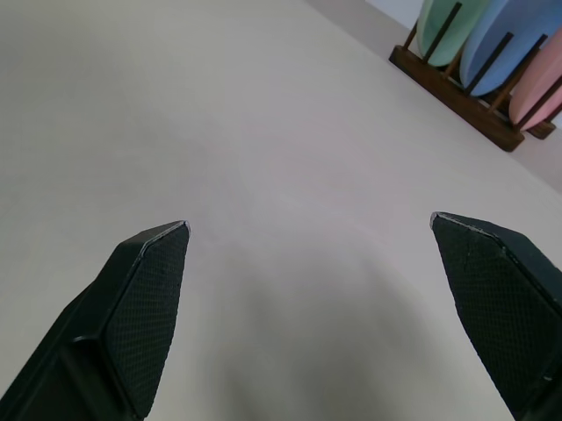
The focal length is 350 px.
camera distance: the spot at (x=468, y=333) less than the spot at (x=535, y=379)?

nope

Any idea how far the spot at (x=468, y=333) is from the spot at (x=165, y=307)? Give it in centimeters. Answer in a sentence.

Going straight from the spot at (x=468, y=333) to the spot at (x=165, y=307) covers 7.5 cm.

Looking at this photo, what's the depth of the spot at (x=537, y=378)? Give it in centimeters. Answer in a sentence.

The z-distance from the camera to the spot at (x=537, y=378) is 6.2 cm.

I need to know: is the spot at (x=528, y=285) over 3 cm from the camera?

yep

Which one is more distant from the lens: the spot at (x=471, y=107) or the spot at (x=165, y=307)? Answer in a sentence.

Measured from the camera, the farther of the spot at (x=471, y=107) and the spot at (x=165, y=307) is the spot at (x=471, y=107).

